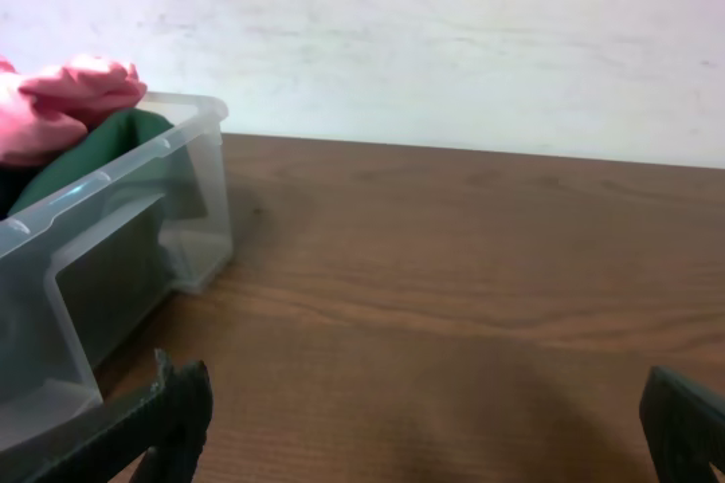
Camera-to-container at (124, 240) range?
The depth is 279 millimeters.
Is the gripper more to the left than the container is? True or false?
False
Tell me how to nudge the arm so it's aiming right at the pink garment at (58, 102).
241 millimeters left and 36 millimeters up.
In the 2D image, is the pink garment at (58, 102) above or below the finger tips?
The pink garment at (58, 102) appears above the finger tips in the 2D image.
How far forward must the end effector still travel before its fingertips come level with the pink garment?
The pink garment: 219 millimeters.
